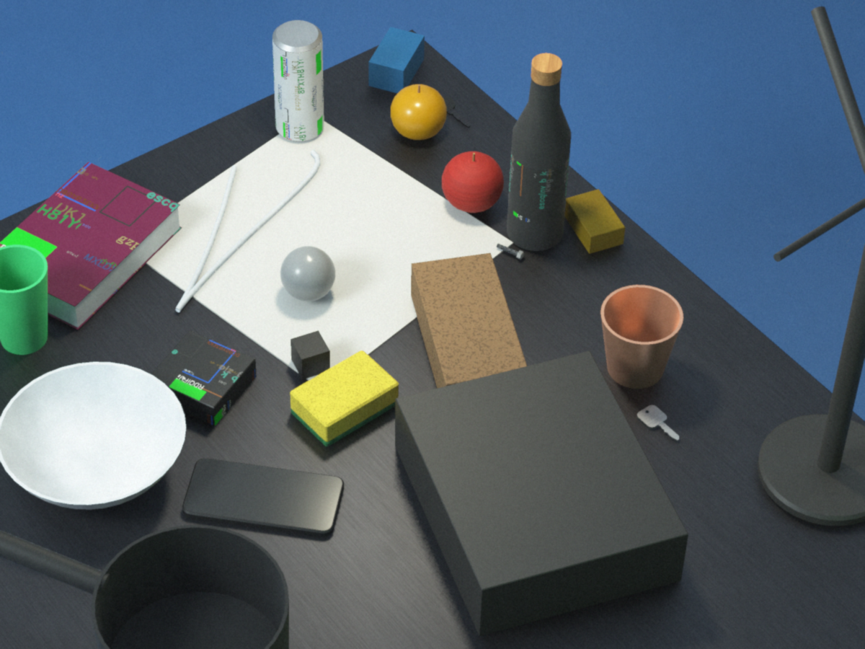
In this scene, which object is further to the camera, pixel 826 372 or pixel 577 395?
pixel 826 372

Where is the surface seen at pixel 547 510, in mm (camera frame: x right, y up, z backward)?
(105, -169, -2107)

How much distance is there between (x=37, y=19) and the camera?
12.135ft

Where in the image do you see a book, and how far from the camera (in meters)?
[94,239], 2.386 meters

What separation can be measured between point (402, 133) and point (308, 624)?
654 millimetres

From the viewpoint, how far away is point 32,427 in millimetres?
2226

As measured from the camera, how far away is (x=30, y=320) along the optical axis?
2285 mm

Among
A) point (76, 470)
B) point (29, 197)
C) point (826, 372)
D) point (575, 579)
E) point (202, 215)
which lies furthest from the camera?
point (29, 197)

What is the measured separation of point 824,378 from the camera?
3195 mm

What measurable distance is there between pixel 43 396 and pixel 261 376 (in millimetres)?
218

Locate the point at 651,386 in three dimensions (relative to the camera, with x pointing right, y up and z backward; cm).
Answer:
(21.8, -6.2, -230.9)

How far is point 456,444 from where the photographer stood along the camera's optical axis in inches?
85.01

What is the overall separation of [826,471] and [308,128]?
0.70 metres

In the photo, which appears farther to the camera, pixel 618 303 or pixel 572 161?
pixel 572 161

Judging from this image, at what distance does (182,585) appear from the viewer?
2.11 metres

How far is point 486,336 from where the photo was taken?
89.92 inches

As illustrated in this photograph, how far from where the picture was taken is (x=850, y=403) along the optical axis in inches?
84.51

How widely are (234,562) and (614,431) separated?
1.242ft
